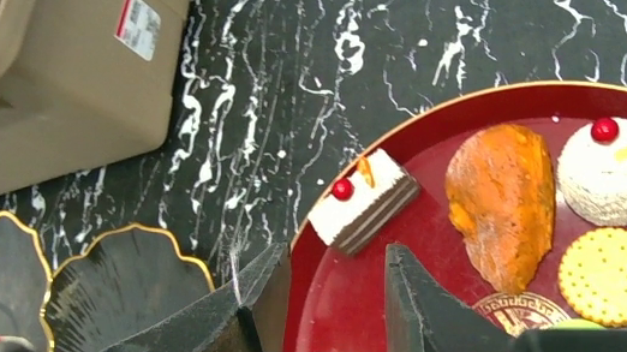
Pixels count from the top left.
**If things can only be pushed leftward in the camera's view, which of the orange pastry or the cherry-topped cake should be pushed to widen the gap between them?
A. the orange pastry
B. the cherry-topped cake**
A

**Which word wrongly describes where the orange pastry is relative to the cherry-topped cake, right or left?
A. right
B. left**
A

